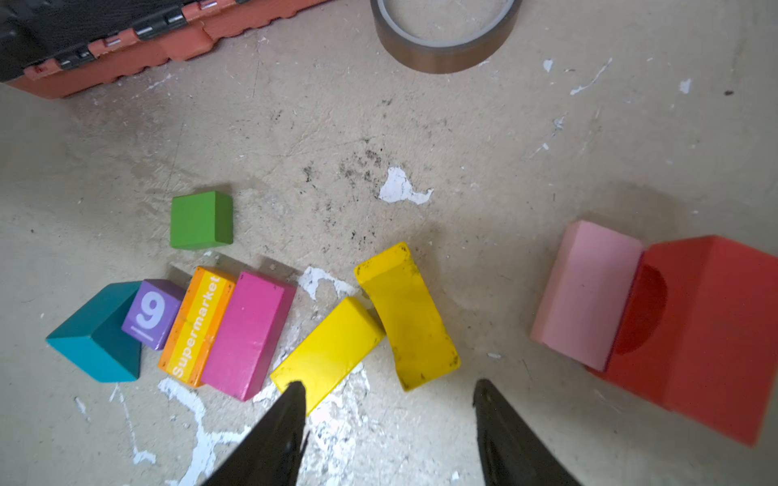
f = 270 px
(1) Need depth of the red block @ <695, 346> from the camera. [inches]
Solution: 3.7 in, roughly.
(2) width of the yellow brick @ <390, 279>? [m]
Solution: 0.028 m, roughly.
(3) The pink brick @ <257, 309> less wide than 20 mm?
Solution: no
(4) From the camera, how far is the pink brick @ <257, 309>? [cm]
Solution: That's 15.0 cm.
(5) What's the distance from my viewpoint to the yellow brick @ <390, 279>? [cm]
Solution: It's 13.6 cm away.
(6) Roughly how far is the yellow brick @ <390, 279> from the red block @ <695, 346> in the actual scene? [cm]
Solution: Just about 11.5 cm.
